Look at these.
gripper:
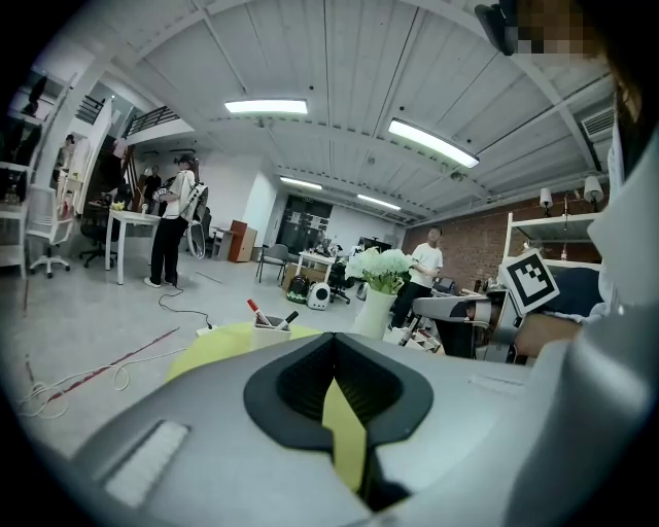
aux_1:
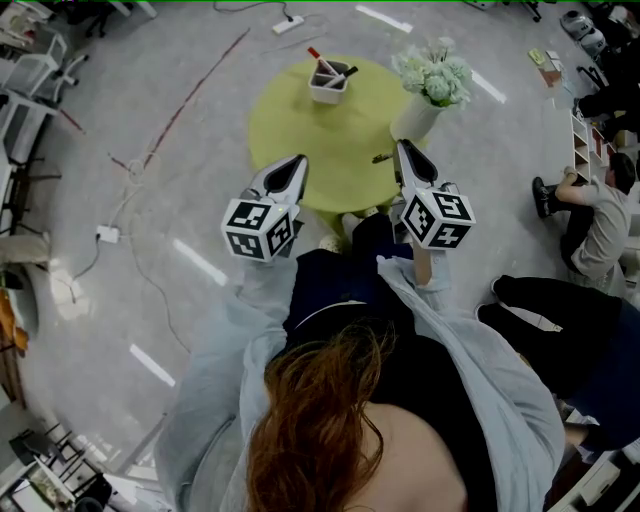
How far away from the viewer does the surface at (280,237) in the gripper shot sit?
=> ~4.54 meters
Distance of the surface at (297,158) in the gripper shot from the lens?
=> ~3.30 meters
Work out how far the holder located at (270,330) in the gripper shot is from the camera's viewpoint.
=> ~0.32 meters
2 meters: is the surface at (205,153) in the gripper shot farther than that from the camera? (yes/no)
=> yes
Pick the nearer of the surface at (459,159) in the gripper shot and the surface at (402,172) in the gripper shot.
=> the surface at (459,159) in the gripper shot
